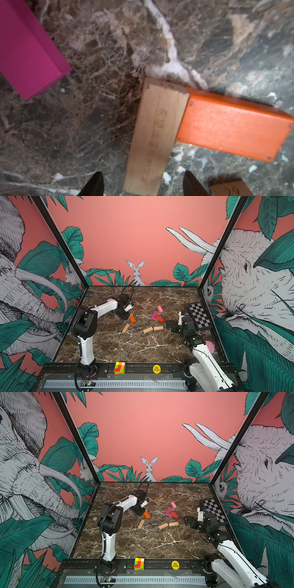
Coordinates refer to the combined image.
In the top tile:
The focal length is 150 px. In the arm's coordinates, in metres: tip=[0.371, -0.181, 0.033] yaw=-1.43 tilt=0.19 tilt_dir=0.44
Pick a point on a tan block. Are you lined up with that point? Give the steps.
Tan block: pixel (155, 136)
Spot straight below the gripper: (142, 174)
Gap right in the image ~ 0.008 m
Gap up in the image ~ 0.027 m
Image right, in the arm's axes = (cos(yaw), sin(yaw)) = (cos(-1.43), sin(-1.43)) = (0.140, -0.990)
Image up, in the arm's axes = (-sin(yaw), cos(yaw)) = (0.990, 0.140)
Move = gap right * image right + gap up * image up = 0.008 * (0.140, -0.990) + 0.027 * (0.990, 0.140) = (0.028, -0.004) m
New position = tip + move = (0.371, -0.181) + (0.028, -0.004) = (0.399, -0.185) m
Distance to move = sqrt(0.028**2 + (-0.004)**2) = 0.028 m
Lined up (within 0.02 m)? 0.028 >= 0.02, so no
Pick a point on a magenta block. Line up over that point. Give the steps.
Magenta block: pixel (1, 30)
Spot straight below the gripper: (142, 174)
Gap right in the image ~ -0.070 m
Gap up in the image ~ 0.084 m
Image right, in the arm's axes = (cos(yaw), sin(yaw)) = (cos(-1.43), sin(-1.43)) = (0.140, -0.990)
Image up, in the arm's axes = (-sin(yaw), cos(yaw)) = (0.990, 0.140)
Move = gap right * image right + gap up * image up = -0.070 * (0.140, -0.990) + 0.084 * (0.990, 0.140) = (0.073, 0.081) m
New position = tip + move = (0.371, -0.181) + (0.073, 0.081) = (0.444, -0.100) m
Distance to move = sqrt(0.073**2 + 0.081**2) = 0.109 m
Lined up before the move (within 0.02 m)? 0.109 >= 0.02, so no
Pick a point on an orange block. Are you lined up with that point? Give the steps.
Orange block: pixel (233, 124)
Spot straight below the gripper: (142, 174)
Gap right in the image ~ 0.053 m
Gap up in the image ~ 0.036 m
Image right, in the arm's axes = (cos(yaw), sin(yaw)) = (cos(-1.43), sin(-1.43)) = (0.140, -0.990)
Image up, in the arm's axes = (-sin(yaw), cos(yaw)) = (0.990, 0.140)
Move = gap right * image right + gap up * image up = 0.053 * (0.140, -0.990) + 0.036 * (0.990, 0.140) = (0.043, -0.047) m
New position = tip + move = (0.371, -0.181) + (0.043, -0.047) = (0.414, -0.228) m
Distance to move = sqrt(0.043**2 + (-0.047)**2) = 0.064 m
Lined up (within 0.02 m)? 0.064 >= 0.02, so no
